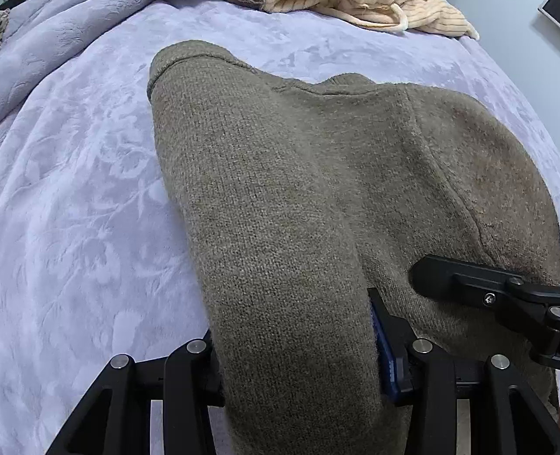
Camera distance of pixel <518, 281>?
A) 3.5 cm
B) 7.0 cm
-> B) 7.0 cm
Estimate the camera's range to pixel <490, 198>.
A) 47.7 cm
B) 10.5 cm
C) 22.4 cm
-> B) 10.5 cm
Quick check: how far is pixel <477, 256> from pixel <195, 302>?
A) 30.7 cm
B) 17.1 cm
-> B) 17.1 cm
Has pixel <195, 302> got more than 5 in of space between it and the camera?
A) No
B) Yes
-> B) Yes
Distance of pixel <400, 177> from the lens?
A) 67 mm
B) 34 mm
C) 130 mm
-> C) 130 mm
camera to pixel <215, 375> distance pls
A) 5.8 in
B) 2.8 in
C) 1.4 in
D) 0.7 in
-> B) 2.8 in
